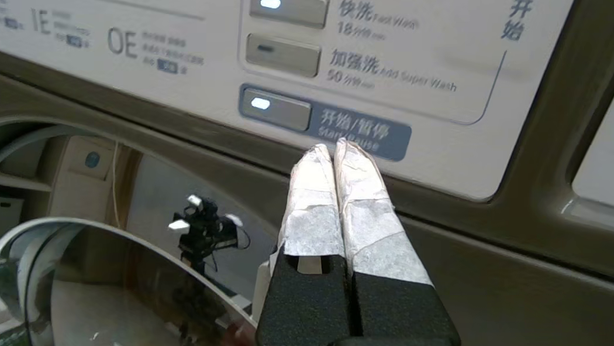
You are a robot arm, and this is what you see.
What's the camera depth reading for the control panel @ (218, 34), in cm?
16.3 cm
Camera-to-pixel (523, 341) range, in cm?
15.5 cm
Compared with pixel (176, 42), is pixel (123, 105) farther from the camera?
Yes
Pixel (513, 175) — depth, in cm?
13.9 cm
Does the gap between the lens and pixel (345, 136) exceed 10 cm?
Yes
